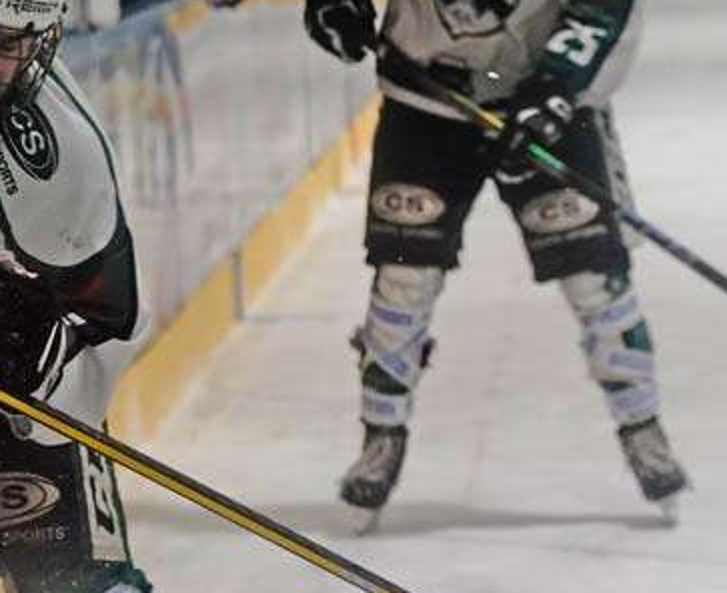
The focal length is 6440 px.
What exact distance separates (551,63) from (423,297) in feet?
2.29

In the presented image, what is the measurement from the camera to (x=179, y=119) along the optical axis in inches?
519

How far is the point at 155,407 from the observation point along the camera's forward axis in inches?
469

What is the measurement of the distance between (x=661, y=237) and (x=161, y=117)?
2645 mm

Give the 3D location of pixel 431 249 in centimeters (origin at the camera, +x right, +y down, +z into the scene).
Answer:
(11, -7, 1013)

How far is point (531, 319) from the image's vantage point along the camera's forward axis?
46.6ft

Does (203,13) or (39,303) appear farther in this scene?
(203,13)

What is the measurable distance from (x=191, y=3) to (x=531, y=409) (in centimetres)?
204

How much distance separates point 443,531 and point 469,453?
1.22 meters

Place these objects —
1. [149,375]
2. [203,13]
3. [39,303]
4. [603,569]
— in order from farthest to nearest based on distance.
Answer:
[203,13], [149,375], [603,569], [39,303]

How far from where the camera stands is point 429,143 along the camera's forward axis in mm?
10094

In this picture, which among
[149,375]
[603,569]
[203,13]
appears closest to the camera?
[603,569]

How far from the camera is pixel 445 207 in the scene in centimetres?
1012

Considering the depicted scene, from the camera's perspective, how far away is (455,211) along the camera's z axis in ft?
33.3

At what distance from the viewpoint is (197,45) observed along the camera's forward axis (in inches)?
551

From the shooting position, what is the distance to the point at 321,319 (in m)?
14.5

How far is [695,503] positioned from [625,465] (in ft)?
1.98

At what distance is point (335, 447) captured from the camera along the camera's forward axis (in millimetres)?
11609

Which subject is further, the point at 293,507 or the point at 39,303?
the point at 293,507

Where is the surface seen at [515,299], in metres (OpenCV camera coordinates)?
(0.35, 0.01, 14.79)

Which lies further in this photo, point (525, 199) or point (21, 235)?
point (525, 199)

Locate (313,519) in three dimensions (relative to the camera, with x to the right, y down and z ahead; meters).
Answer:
(-0.08, 0.36, 10.42)

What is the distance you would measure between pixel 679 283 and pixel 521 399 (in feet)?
8.70
